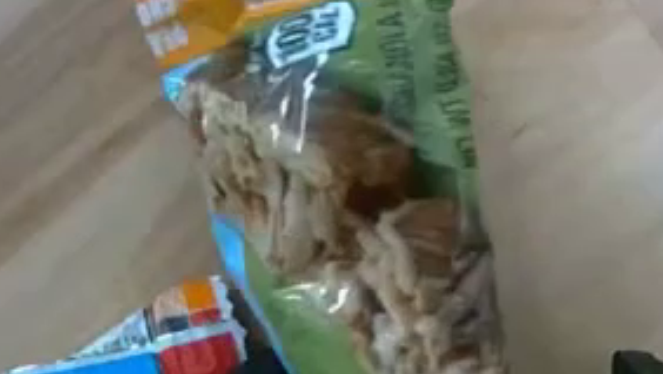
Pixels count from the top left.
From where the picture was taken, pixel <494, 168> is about 104 mm away.
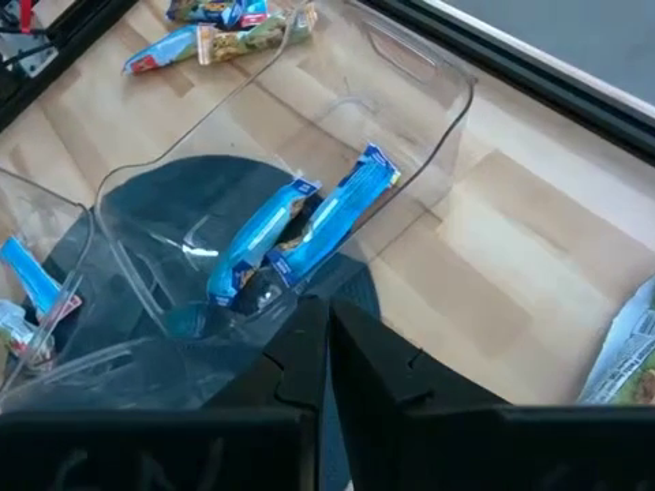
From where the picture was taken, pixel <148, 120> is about 496 mm away.
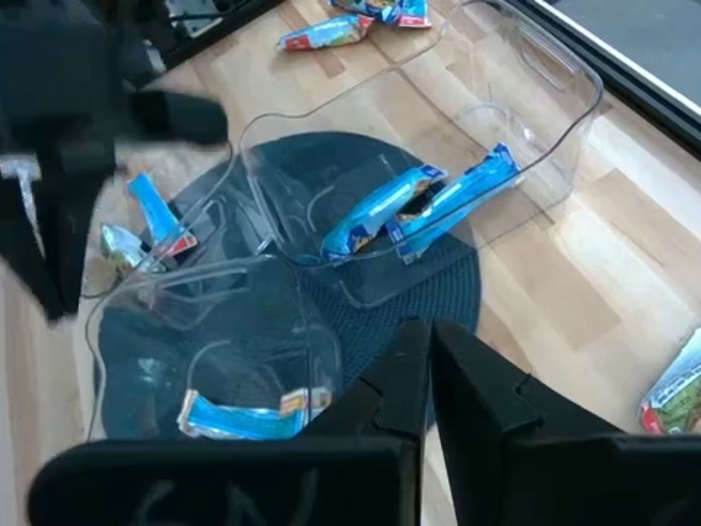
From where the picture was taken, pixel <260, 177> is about 393 mm away.
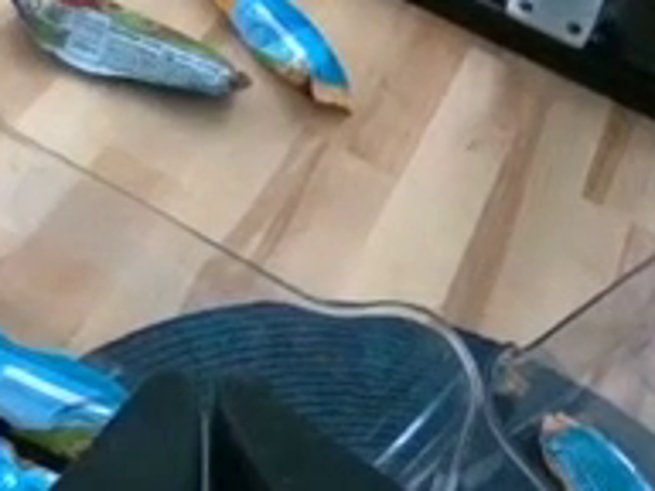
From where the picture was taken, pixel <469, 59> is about 670 mm away.
